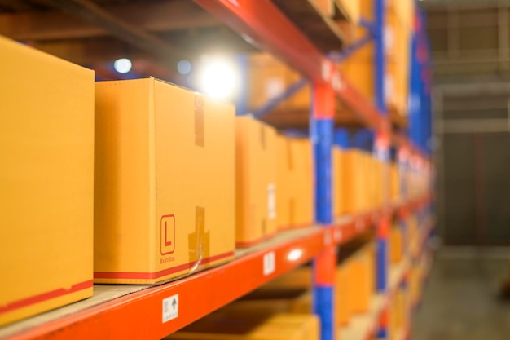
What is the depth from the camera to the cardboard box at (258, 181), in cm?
183.7
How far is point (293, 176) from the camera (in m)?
2.510
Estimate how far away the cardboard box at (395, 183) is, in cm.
560.9
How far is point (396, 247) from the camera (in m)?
5.953
